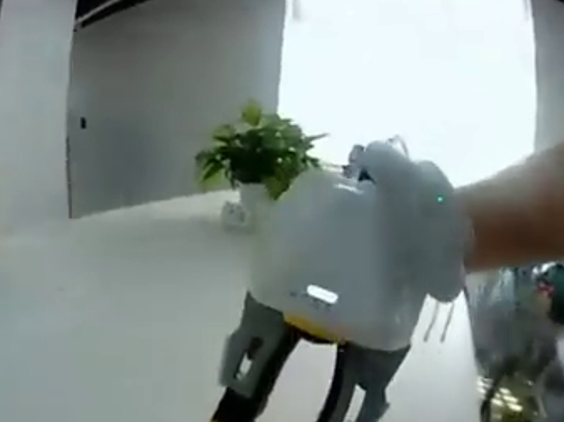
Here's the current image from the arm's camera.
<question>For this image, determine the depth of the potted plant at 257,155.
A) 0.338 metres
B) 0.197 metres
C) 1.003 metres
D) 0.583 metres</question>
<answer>C</answer>
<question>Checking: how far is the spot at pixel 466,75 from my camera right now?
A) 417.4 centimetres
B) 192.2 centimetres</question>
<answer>B</answer>
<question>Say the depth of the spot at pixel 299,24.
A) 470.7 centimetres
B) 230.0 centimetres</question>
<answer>B</answer>
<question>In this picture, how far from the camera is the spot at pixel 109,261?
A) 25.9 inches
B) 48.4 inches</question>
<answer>A</answer>
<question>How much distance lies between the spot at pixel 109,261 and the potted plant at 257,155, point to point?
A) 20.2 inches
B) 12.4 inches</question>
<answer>A</answer>
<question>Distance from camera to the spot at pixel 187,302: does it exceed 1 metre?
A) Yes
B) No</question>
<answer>B</answer>
